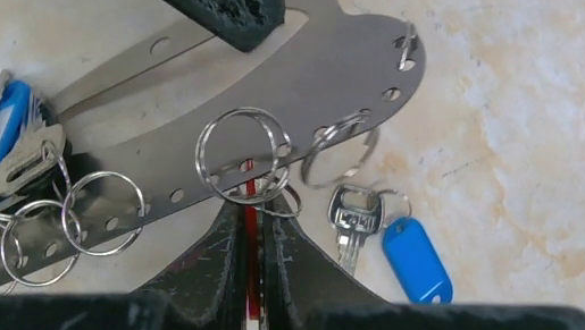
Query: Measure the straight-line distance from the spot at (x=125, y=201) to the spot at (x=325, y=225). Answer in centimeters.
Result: Straight line: 9.9 cm.
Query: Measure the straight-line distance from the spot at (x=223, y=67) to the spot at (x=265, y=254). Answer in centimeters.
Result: Straight line: 12.2 cm.
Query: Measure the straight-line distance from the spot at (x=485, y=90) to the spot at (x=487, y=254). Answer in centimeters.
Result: Straight line: 8.0 cm.
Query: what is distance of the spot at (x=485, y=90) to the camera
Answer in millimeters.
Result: The spot at (x=485, y=90) sits about 245 mm away.
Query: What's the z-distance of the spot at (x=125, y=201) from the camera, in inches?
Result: I'd estimate 5.4 in.
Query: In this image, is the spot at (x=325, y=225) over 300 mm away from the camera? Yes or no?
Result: no
